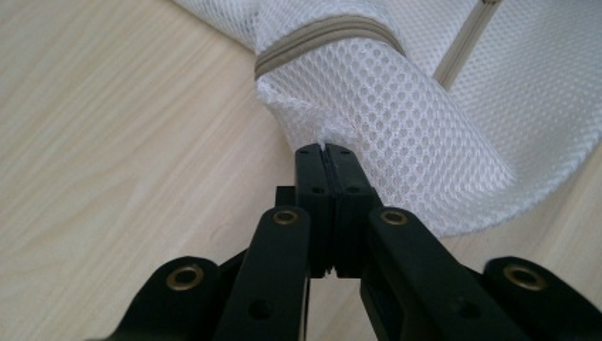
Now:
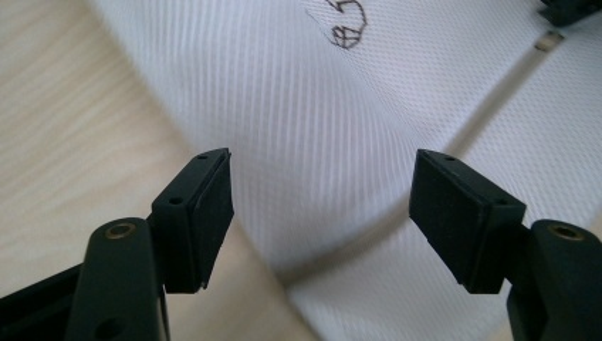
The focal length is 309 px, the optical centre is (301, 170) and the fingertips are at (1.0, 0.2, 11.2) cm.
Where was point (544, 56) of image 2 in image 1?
[493, 7]
